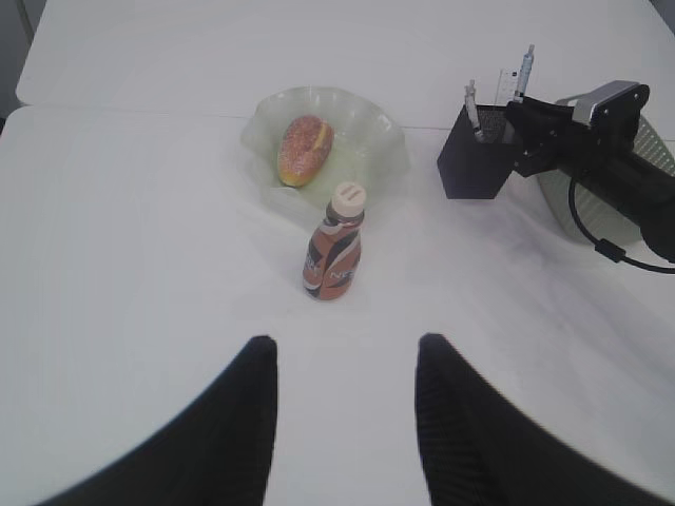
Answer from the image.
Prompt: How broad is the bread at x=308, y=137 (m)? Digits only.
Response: 0.058

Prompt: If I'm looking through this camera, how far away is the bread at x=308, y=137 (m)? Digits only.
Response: 0.659

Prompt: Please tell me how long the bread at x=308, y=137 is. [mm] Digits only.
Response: 99

